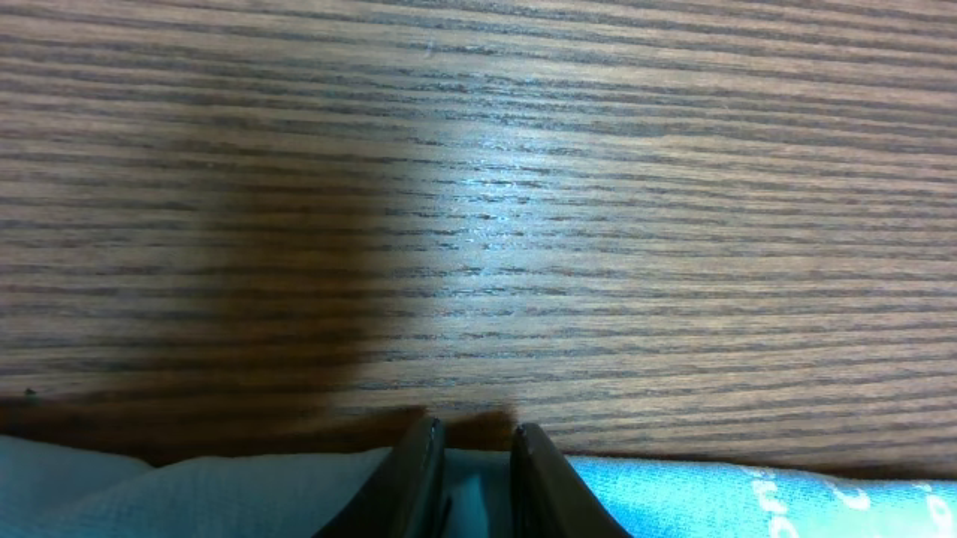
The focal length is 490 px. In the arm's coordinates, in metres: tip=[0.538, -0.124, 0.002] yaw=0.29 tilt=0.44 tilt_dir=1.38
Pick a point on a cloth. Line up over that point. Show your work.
Cloth: pixel (81, 493)
Spot straight below the gripper: (472, 436)
Offset right in the image ≈ -0.068 m
Offset up in the image ≈ -0.003 m
Image right, in the arm's axes = (cos(yaw), sin(yaw)) = (cos(0.29), sin(0.29)) = (0.958, 0.286)
Image up, in the arm's axes = (-sin(yaw), cos(yaw)) = (-0.286, 0.958)
Move = offset right × image right + offset up × image up = -0.068 × (0.958, 0.286) + (-0.003) × (-0.286, 0.958) = (-0.064, -0.022) m
Target = tip + move = (0.538, -0.124) + (-0.064, -0.022) = (0.474, -0.146) m
Distance to move = √((-0.064)² + (-0.022)²) = 0.068 m
Lined up before the move (within 0.02 m)? 0.068 ≥ 0.02, so no
